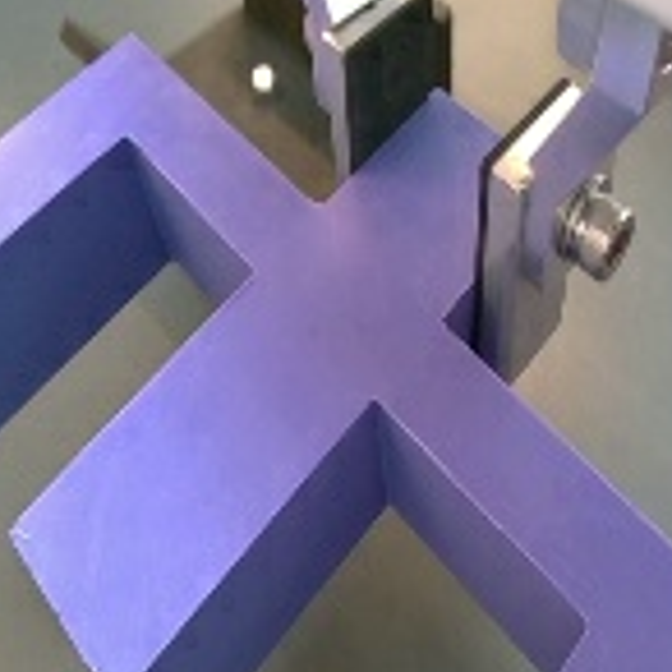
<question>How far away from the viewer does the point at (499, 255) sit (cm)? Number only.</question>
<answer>13</answer>
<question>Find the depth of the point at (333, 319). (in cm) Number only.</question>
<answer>13</answer>
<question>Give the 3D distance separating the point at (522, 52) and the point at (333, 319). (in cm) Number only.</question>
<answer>21</answer>
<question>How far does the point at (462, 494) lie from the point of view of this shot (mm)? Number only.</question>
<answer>114</answer>
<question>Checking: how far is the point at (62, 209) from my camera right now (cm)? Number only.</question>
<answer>16</answer>
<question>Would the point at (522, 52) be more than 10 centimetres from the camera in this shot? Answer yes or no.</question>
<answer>yes</answer>
